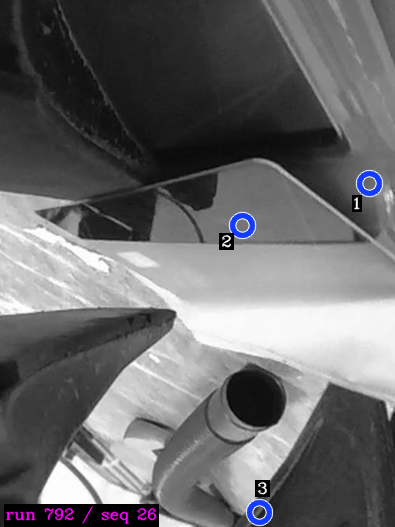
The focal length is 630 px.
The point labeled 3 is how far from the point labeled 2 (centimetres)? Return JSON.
{"estimate_cm": 7.7}
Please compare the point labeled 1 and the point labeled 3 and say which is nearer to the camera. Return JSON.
{"estimate": "point labeled 1"}
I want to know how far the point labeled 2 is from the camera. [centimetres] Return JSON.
{"estimate_cm": 13.5}
